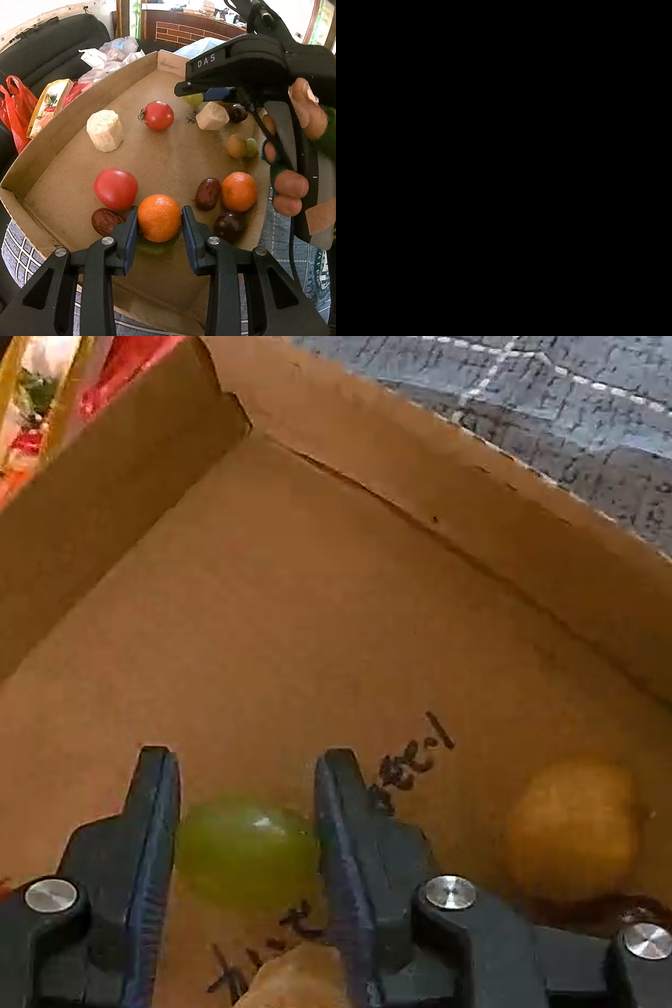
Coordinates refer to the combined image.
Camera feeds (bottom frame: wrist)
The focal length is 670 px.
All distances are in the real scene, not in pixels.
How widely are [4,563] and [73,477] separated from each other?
2.9 cm

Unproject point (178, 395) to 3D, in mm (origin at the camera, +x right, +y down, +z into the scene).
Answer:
(-40, -72, 160)

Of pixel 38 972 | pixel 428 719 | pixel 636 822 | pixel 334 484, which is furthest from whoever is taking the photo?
pixel 334 484

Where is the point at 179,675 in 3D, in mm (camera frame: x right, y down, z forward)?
(-37, 1, 158)

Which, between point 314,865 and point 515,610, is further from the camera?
point 515,610

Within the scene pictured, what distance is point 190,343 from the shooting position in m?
0.153

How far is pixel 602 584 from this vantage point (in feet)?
0.383

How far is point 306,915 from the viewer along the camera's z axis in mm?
130

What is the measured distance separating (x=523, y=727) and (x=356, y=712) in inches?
1.41

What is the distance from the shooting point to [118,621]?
0.170m

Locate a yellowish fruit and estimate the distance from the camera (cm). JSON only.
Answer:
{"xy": [574, 825], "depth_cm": 10.3}

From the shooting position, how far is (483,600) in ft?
0.476

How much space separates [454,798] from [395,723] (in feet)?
0.067

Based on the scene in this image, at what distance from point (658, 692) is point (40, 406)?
2.378 feet

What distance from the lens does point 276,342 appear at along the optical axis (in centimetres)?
14.0

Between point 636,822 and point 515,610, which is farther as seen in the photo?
point 515,610

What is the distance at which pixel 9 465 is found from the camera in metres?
0.658

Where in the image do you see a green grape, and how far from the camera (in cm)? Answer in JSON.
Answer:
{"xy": [247, 854], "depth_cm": 11.2}

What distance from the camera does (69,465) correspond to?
15.2cm
